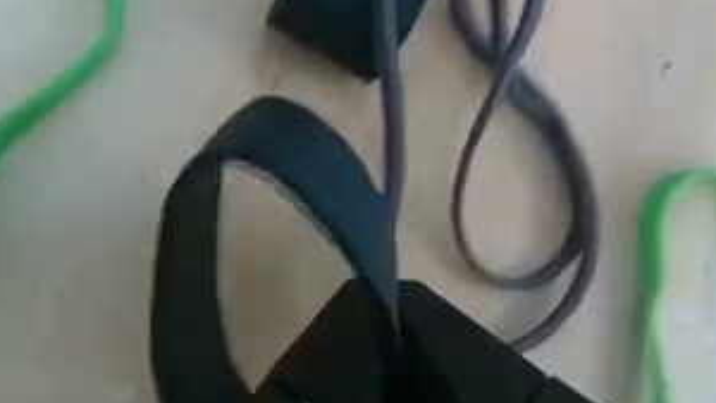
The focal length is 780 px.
Distance of the surface at (309, 339) relative to the surface at (170, 282) in centimeters? Format: JSON -> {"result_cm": 3.5}
Please report the distance between the lens and the surface at (683, 313). Report lengths in centimeters. Format: JSON -> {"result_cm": 14.3}
I'd like to know which is nearer the camera: the surface at (583, 292) or the surface at (170, 282). Format: JSON -> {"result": "surface at (170, 282)"}
Estimate the real-world distance between the surface at (278, 34) and the surface at (196, 34). Report lengths in centimeters. Format: JSON -> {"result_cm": 1.3}
What depth would a depth sensor at the camera report for the surface at (309, 339) in centimeters? Format: JSON -> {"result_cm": 8.4}
